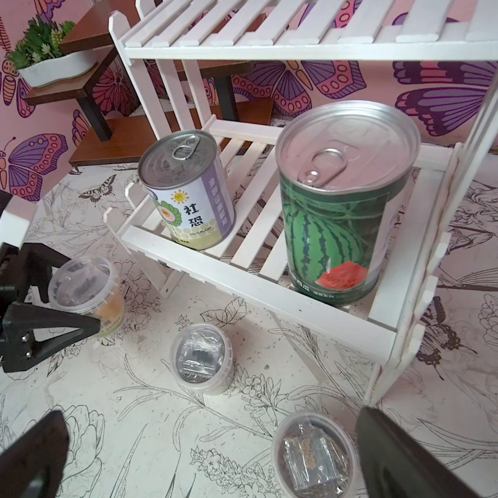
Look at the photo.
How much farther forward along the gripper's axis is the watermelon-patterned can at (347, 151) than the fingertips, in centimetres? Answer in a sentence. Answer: Measured along the approach axis, the fingertips are short of the watermelon-patterned can at (347, 151) by 11.7 centimetres.
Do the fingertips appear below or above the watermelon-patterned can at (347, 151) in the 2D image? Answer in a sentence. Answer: The fingertips appear below the watermelon-patterned can at (347, 151) in the 2D image.
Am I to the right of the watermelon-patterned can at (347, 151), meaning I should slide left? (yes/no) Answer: no
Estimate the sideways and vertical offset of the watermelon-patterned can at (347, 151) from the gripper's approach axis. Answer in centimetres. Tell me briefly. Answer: Move 7.5 centimetres to the right and 6.2 centimetres up.
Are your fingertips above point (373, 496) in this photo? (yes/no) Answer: Yes.
